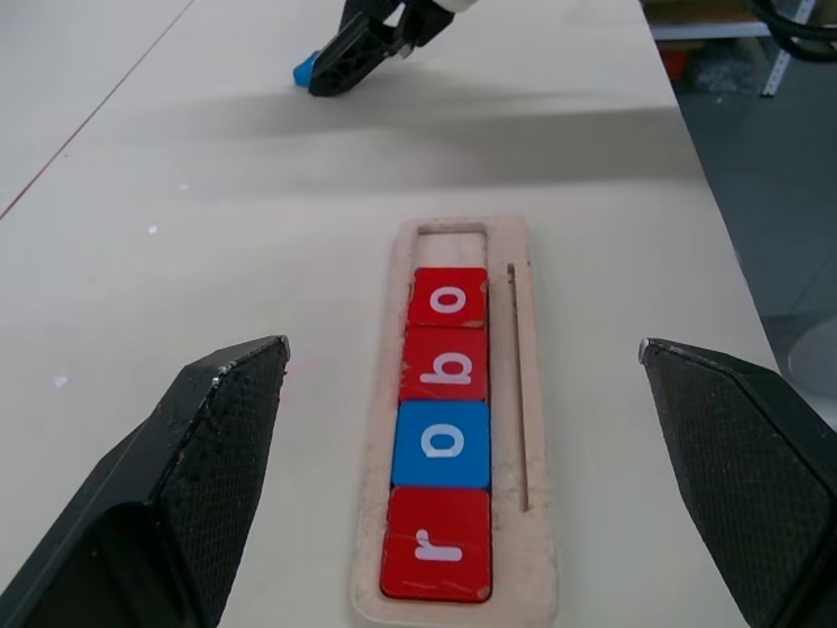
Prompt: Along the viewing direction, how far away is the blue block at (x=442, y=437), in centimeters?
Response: 16.9

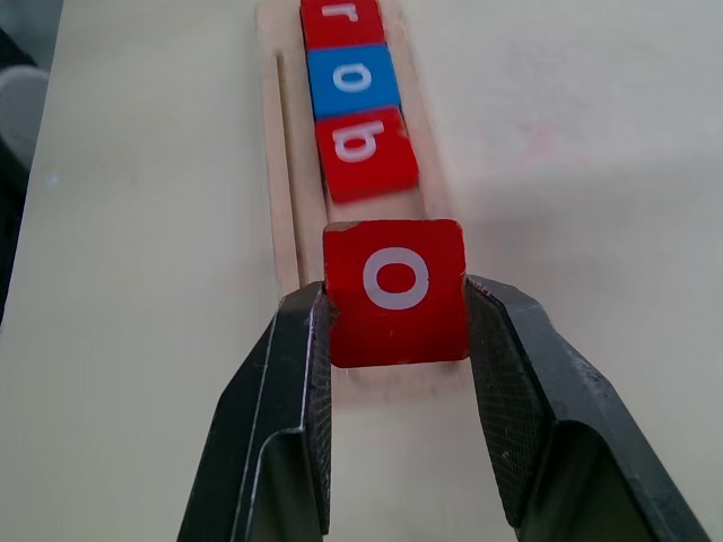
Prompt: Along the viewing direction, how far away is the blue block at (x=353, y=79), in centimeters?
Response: 16.7

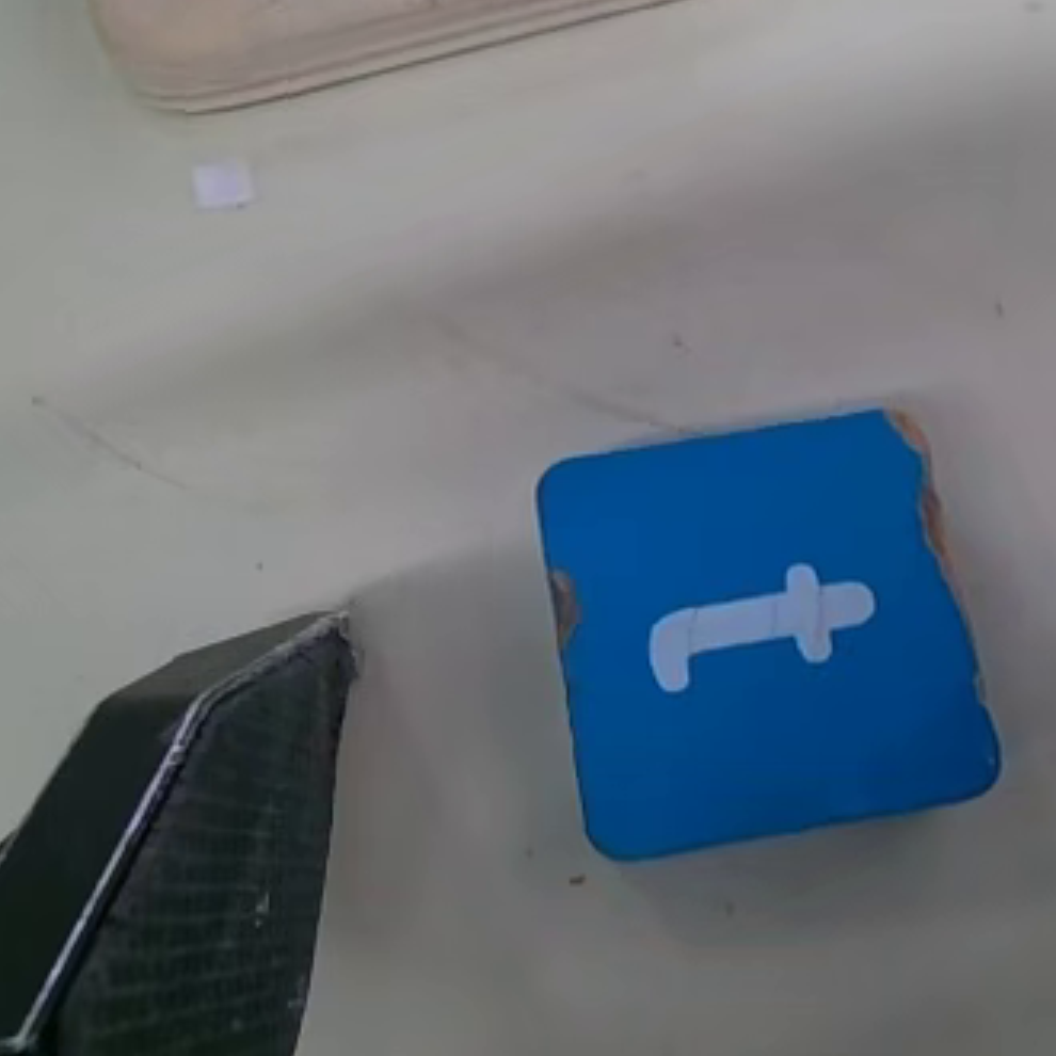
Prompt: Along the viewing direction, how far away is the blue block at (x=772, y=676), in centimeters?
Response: 9.4

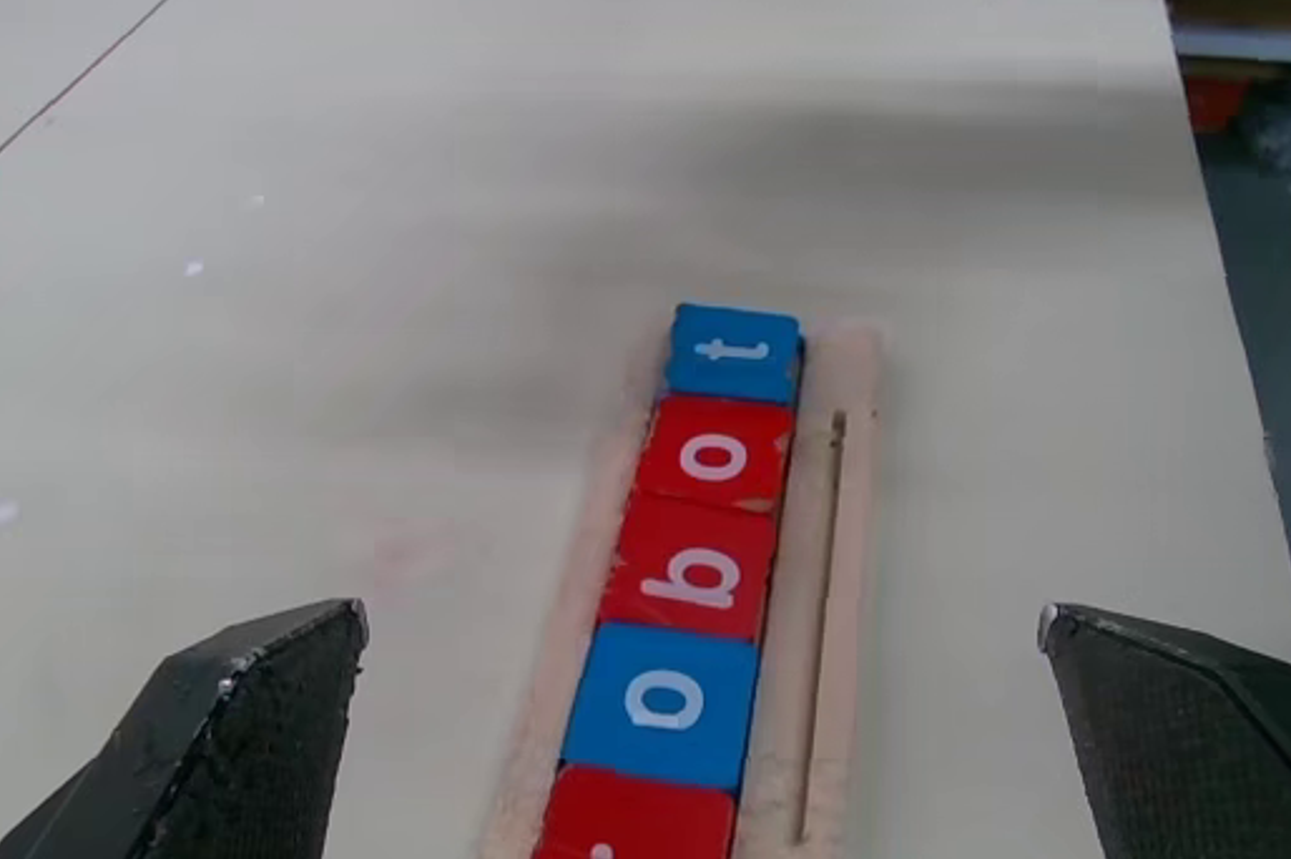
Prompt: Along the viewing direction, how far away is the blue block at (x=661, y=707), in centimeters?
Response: 17.6

